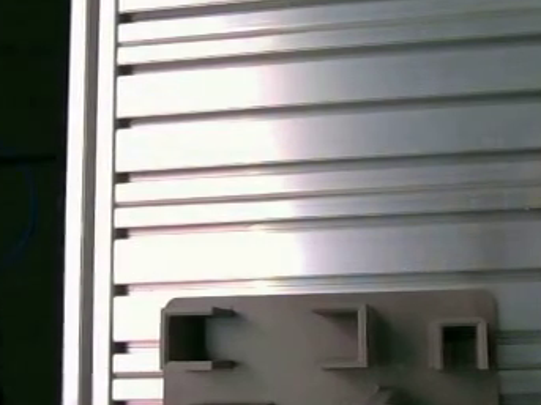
How long would a straight line from the spot at x=322, y=54 to the spot at x=32, y=46 be, in centimeters?
Answer: Somewhere around 124.4 centimetres.
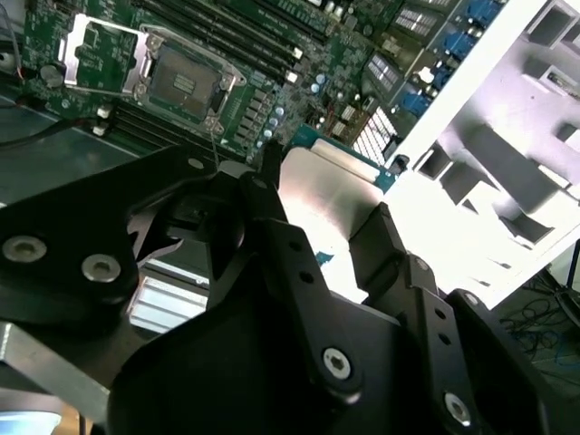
How long would a straight line from the spot at x=346, y=238 to the spot at x=220, y=22 be, in centimeters?
Answer: Somewhere around 24.3 centimetres.
